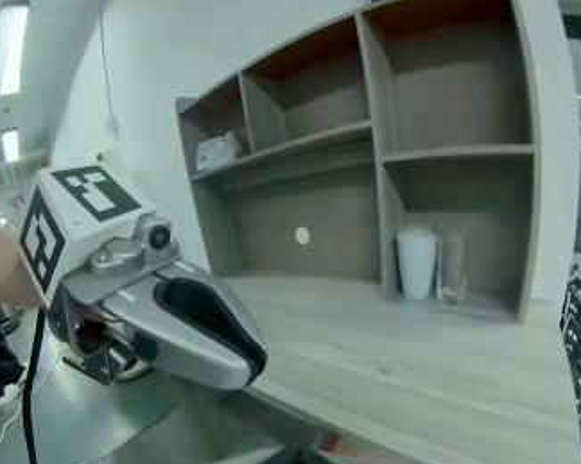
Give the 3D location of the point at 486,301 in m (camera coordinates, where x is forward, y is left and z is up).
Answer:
(0.448, -0.386, -0.116)

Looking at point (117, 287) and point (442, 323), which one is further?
point (442, 323)

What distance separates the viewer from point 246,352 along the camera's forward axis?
0.173m

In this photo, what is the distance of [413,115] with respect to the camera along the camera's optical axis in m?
0.545

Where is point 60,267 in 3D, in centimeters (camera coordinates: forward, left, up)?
(13.3, 13.3, -1.2)

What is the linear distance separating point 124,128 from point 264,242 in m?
1.228

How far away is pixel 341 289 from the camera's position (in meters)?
0.630

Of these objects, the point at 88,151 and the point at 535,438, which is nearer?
the point at 535,438

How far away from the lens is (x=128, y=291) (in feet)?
0.523

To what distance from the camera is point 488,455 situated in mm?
148

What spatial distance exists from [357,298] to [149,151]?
1.262m

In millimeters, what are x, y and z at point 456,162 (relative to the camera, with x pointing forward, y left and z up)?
(506, -323, 155)

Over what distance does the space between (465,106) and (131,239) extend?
1.928 ft

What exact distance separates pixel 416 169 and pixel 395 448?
0.531 meters

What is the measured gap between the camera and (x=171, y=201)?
1267 mm

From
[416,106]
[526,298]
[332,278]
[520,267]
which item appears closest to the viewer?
[526,298]

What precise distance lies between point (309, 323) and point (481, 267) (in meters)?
0.378

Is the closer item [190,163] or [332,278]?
[332,278]

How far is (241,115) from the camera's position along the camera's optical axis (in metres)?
0.847

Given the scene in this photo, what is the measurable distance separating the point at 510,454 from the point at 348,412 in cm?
16.8

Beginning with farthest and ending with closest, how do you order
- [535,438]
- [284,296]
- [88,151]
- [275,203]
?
[88,151]
[275,203]
[284,296]
[535,438]

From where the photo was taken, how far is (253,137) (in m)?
0.683

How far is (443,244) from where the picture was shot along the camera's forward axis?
47.7cm
